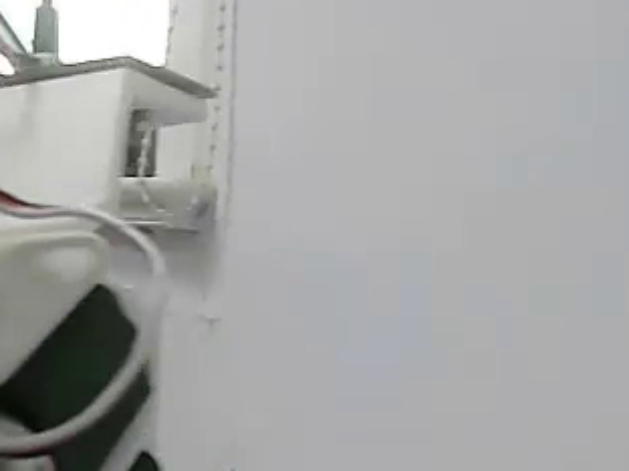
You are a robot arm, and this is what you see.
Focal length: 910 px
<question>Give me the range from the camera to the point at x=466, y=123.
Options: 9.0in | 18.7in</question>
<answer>18.7in</answer>
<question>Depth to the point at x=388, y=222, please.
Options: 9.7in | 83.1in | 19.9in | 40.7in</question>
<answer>19.9in</answer>
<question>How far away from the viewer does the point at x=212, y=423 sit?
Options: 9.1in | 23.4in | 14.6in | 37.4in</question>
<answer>23.4in</answer>
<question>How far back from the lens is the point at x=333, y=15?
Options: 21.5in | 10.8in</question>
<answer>21.5in</answer>
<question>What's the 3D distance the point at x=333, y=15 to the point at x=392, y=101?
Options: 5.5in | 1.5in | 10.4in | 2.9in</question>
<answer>2.9in</answer>
